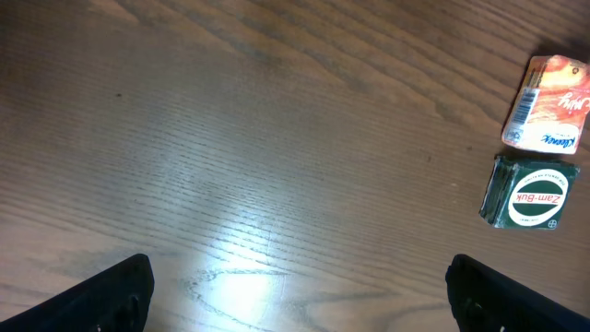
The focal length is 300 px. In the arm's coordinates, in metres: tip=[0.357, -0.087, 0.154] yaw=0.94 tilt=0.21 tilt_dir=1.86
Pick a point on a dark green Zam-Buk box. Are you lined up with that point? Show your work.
Dark green Zam-Buk box: at (529, 185)
Spot straight below the gripper: (270, 150)
Error right in the picture ≈ 0.221 m
Error up in the picture ≈ -0.027 m
Picture right, in the arm's axes = (cos(yaw), sin(yaw)) = (cos(0.94), sin(0.94)) = (0.590, 0.808)
Picture up, in the arm's axes = (-sin(yaw), cos(yaw)) = (-0.808, 0.590)
Move = error right · picture right + error up · picture up = 0.221 · (0.590, 0.808) + (-0.027) · (-0.808, 0.590) = (0.152, 0.163) m
Target = tip + move = (0.357, -0.087) + (0.152, 0.163) = (0.509, 0.076) m
Length of the move = √(0.152² + 0.163²) = 0.223 m
Lined up (within 0.02 m)? 0.223 ≥ 0.02, so no
